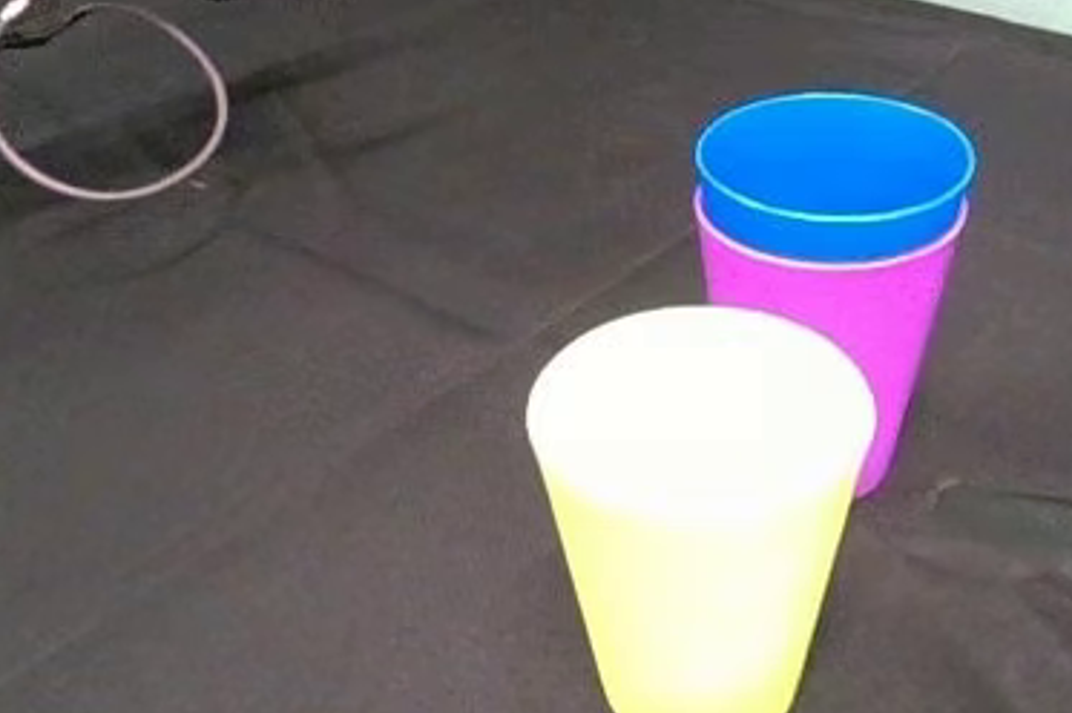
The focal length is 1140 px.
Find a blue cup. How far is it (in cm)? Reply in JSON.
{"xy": [814, 176], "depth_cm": 29.6}
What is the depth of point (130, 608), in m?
0.291
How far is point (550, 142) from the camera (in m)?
0.482
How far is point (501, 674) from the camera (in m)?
0.268
